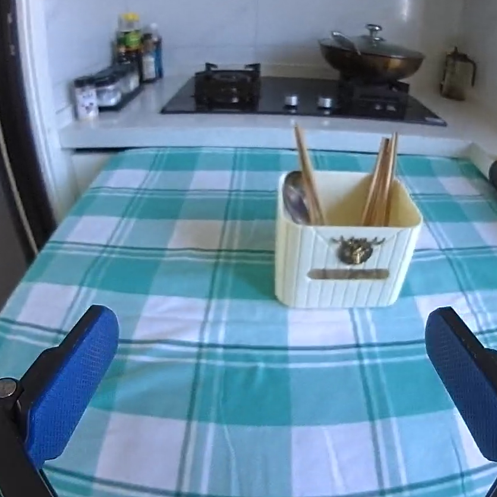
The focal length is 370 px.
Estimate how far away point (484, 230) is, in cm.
58.4
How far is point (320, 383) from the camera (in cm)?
34.6
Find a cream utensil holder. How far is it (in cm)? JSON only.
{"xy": [340, 263], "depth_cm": 39.6}
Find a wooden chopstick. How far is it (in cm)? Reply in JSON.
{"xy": [314, 204], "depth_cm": 46.0}
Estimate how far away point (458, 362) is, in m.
0.09
